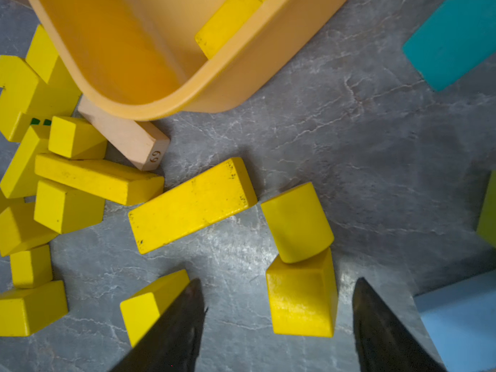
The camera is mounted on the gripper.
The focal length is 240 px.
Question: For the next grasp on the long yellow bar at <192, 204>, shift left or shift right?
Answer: left

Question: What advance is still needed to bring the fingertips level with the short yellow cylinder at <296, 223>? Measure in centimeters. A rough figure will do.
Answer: 3 centimeters

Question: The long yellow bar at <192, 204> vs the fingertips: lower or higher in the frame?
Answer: higher

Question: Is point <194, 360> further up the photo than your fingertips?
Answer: no

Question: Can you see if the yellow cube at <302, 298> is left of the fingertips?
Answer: no

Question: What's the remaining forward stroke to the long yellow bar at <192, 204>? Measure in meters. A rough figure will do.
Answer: 0.06 meters

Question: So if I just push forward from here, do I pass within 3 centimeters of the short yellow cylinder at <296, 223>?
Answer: yes

